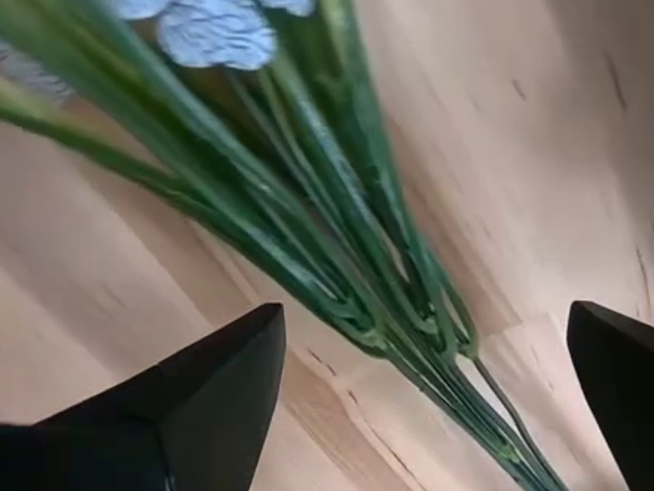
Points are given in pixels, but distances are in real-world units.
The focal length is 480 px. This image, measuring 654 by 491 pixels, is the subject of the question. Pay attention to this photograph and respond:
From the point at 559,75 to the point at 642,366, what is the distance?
63 millimetres

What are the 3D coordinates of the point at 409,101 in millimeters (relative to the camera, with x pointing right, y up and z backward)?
(19, 33, -109)

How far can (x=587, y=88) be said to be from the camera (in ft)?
0.329

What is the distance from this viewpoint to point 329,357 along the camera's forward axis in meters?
0.149

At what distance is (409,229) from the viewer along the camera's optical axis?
0.121 m

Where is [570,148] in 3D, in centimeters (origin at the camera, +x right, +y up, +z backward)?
(5.7, 2.3, -10.7)

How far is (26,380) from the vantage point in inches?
6.90

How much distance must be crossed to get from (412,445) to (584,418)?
0.057 metres

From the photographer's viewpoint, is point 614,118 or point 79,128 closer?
point 614,118

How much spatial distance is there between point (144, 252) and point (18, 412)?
0.302ft

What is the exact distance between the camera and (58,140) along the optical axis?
13.0 cm

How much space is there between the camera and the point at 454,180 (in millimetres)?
116

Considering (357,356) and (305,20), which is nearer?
(305,20)

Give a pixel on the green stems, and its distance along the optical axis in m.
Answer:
(348,255), 0.126 m

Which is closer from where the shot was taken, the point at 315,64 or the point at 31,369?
the point at 315,64

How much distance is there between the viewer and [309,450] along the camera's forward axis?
17.1 centimetres

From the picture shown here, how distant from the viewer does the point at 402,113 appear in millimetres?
111
